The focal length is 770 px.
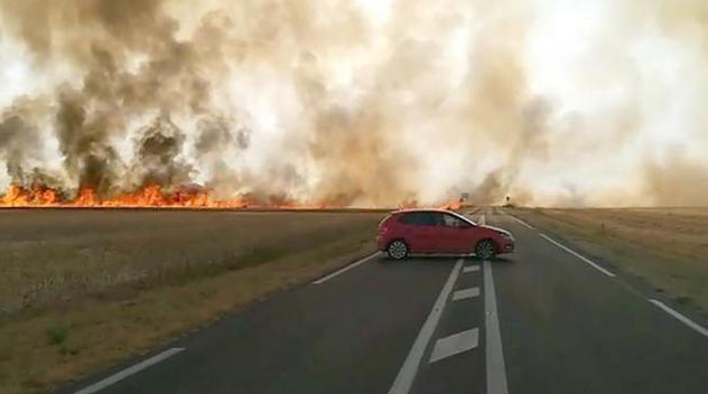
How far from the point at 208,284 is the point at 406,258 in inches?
416

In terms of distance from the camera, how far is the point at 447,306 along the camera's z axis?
14.5m

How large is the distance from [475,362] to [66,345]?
18.8 ft

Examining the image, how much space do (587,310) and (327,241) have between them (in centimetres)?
2422

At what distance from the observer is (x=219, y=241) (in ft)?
116

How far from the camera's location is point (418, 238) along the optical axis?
2717cm

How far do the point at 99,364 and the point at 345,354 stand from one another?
10.0 ft

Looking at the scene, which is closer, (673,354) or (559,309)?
(673,354)

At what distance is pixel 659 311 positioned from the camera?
13744 mm

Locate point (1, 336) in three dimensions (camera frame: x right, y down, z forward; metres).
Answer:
(-5.36, 2.12, 11.72)

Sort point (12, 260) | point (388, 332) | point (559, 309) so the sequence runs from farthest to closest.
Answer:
point (12, 260), point (559, 309), point (388, 332)

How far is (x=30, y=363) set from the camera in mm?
9701

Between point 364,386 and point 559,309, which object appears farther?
point 559,309

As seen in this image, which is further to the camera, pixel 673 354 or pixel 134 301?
pixel 134 301

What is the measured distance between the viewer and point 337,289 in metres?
17.4

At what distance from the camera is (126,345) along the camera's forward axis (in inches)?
427

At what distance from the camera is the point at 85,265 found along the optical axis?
23.5 m

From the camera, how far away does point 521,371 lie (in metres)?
8.80

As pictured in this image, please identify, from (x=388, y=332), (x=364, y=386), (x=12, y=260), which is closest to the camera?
(x=364, y=386)

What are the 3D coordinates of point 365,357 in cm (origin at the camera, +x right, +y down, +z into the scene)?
(15, 200, 958)

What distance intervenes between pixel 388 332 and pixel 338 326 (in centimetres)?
98

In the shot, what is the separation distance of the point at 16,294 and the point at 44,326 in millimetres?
4196

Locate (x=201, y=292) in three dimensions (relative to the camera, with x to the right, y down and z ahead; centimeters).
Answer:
(-330, 207, 1663)
